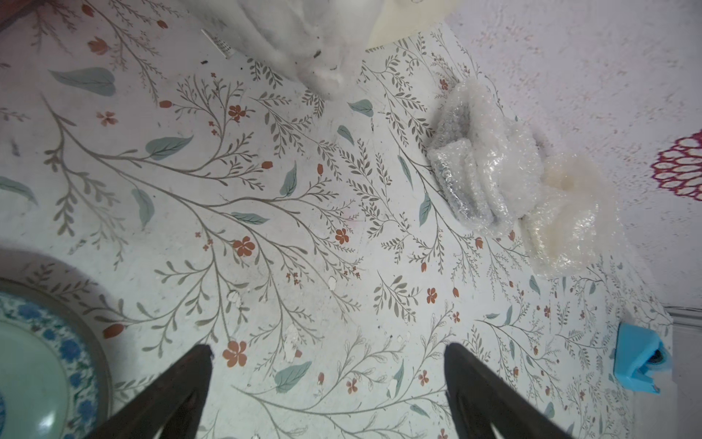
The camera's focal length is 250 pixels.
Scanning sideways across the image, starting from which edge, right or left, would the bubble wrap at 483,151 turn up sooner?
Right
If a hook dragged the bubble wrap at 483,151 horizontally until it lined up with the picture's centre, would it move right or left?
Left
